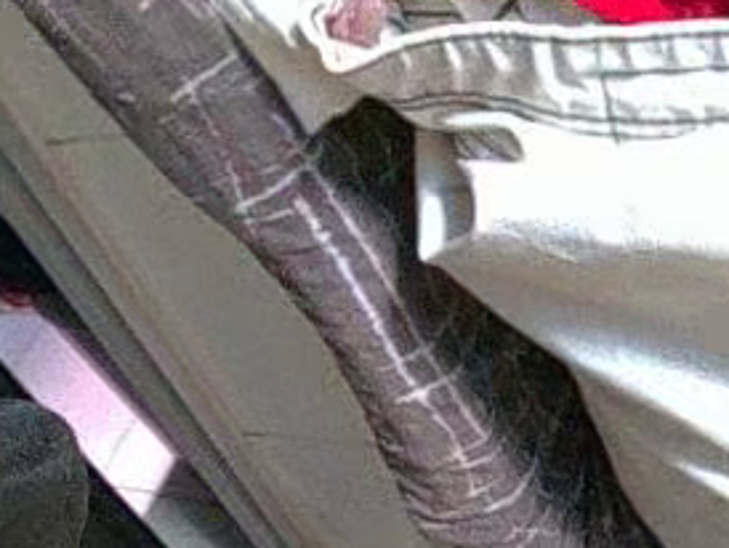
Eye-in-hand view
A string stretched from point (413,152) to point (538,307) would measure 80 millimeters.
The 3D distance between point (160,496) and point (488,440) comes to 695 millimeters.
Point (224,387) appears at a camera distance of 758 millimeters.
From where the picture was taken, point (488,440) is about 417 millimeters away.
